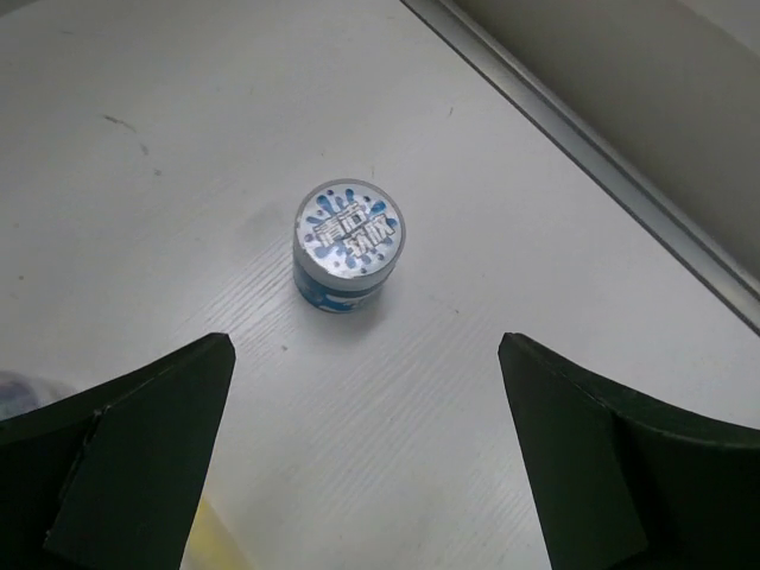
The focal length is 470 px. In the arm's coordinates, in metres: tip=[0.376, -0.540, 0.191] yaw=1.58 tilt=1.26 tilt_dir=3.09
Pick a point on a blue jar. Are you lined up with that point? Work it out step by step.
Blue jar: pixel (349, 238)
Going straight down, the gripper lands at: (325, 405)
Error right in the image: about 0.005 m
Error up in the image: about 0.084 m
Image right, in the arm's axes = (cos(yaw), sin(yaw)) = (cos(1.58), sin(1.58)) = (-0.009, 1.000)
Image up, in the arm's axes = (-sin(yaw), cos(yaw)) = (-1.000, -0.009)
Move = error right * image right + error up * image up = 0.005 * (-0.009, 1.000) + 0.084 * (-1.000, -0.009) = (-0.084, 0.004) m
Target = tip + move = (0.376, -0.540) + (-0.084, 0.004) = (0.292, -0.536) m
Length of the move = sqrt((-0.084)^2 + 0.004^2) = 0.084 m
Lined up (within 0.02 m)? 0.084 >= 0.02, so no
